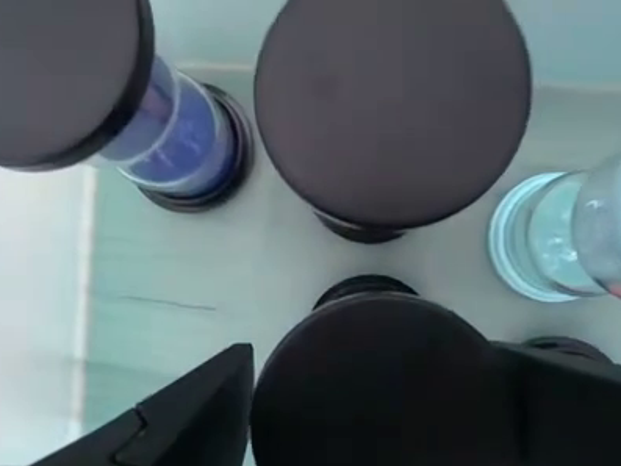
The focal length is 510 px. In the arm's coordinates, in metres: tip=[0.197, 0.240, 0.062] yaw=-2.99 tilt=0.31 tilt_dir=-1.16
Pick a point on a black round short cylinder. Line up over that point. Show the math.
Black round short cylinder: at (384, 407)
Where the gripper would land: (374, 366)
Offset right in the picture ≈ 0.001 m
Offset up in the picture ≈ 0.000 m
Picture right, in the arm's axes = (cos(yaw), sin(yaw)) = (cos(-2.99), sin(-2.99)) = (-0.989, -0.151)
Picture up, in the arm's axes = (-sin(yaw), cos(yaw)) = (0.151, -0.989)
Move = offset right × picture right + offset up × picture up = 0.001 × (-0.989, -0.151) + 0.000 × (0.151, -0.989) = (-0.001, 0.000) m
Target = tip + move = (0.197, 0.240) + (-0.001, 0.000) = (0.196, 0.240) m
Distance to move = √((-0.001)² + 0.000²) = 0.001 m
Lined up before moving (within 0.02 m)? 0.001 < 0.02, so yes
